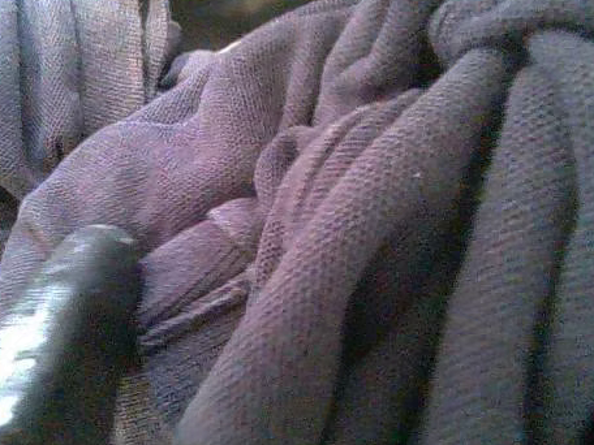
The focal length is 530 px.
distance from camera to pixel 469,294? 2.5 inches
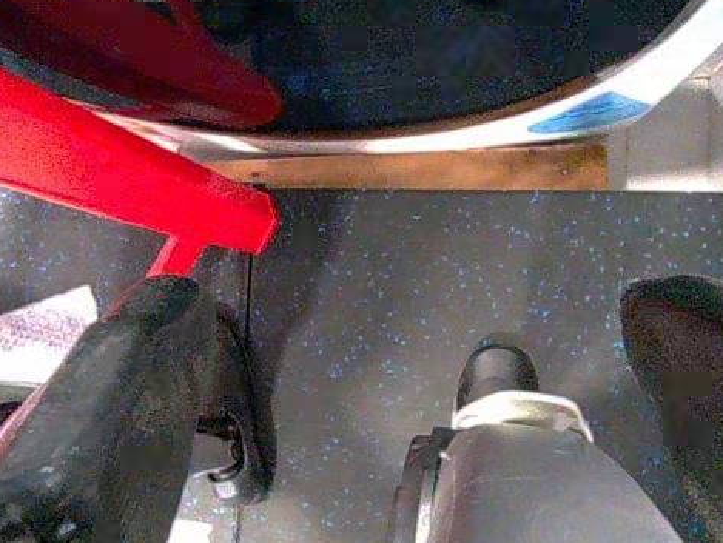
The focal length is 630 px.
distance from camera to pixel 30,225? 28.1 inches
